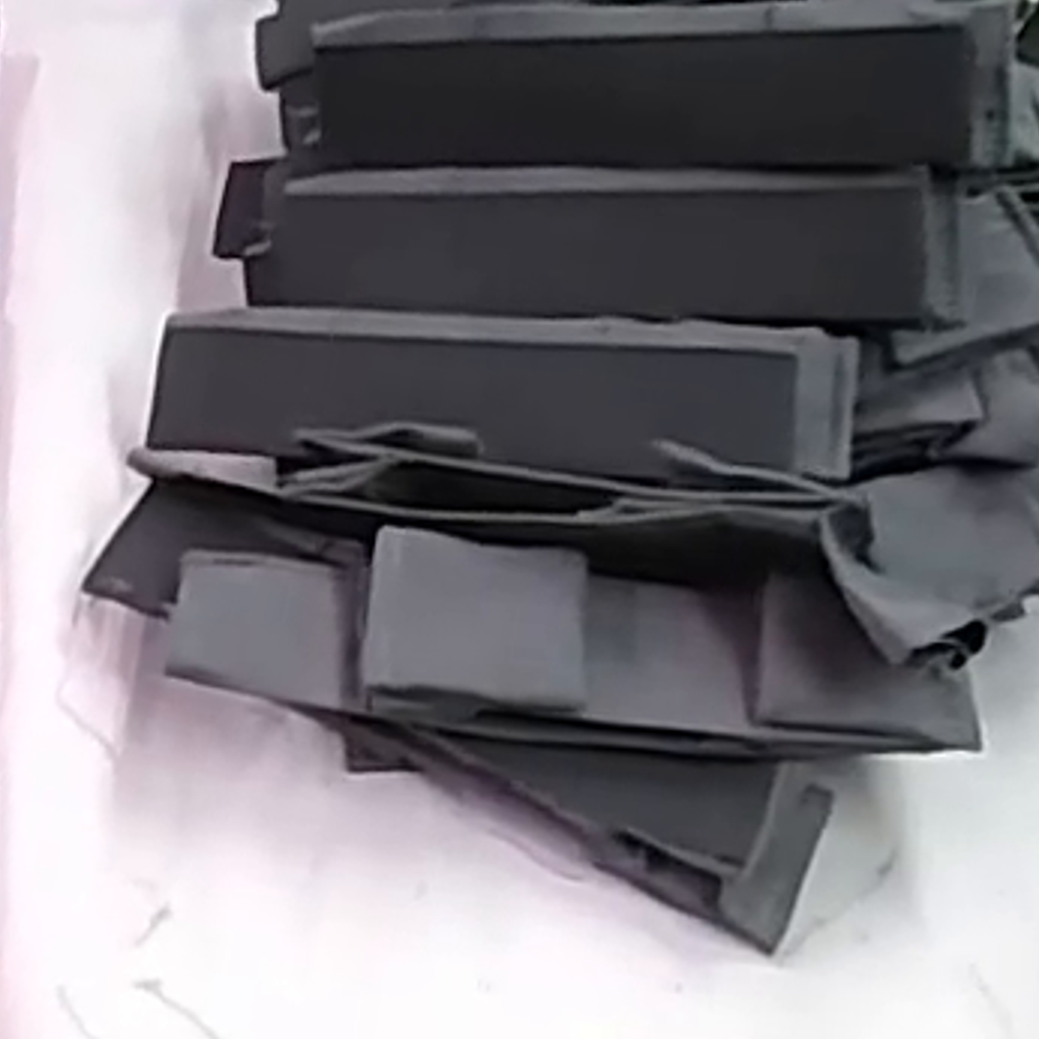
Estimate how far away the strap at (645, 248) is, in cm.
51.7
